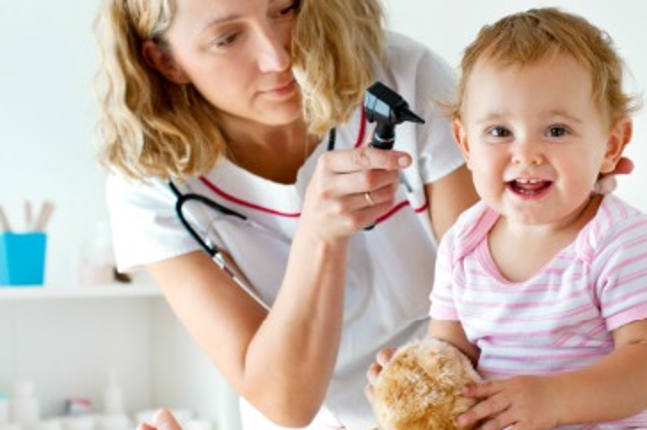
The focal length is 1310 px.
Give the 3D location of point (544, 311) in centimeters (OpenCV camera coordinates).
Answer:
(21, 9, 125)

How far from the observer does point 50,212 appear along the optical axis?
3163 millimetres

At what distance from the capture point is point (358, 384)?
5.72ft

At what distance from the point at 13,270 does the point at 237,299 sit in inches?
67.8

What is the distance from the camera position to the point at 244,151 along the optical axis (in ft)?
5.61

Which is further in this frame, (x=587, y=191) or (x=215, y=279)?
(x=215, y=279)

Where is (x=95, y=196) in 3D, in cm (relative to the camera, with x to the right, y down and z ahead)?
(-61, -5, 351)

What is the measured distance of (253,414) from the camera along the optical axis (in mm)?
1909

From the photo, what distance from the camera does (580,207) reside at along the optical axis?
1.28 metres

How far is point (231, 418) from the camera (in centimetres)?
322

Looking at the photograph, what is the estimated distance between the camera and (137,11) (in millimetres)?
1594

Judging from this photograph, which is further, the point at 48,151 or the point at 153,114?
the point at 48,151

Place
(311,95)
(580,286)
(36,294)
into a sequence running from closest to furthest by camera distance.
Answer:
(580,286)
(311,95)
(36,294)

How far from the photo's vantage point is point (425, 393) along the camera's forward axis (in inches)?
44.3

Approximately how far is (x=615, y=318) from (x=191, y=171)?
24.5 inches

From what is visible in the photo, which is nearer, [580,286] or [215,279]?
[580,286]

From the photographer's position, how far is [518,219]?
49.6 inches

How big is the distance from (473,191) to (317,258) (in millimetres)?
266

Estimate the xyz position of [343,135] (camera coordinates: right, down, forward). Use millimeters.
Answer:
(26, -99, 1646)

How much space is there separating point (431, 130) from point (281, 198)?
21 centimetres

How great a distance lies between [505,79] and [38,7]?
96.9 inches

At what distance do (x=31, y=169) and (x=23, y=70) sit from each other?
26cm

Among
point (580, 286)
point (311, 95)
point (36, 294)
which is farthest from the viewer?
point (36, 294)
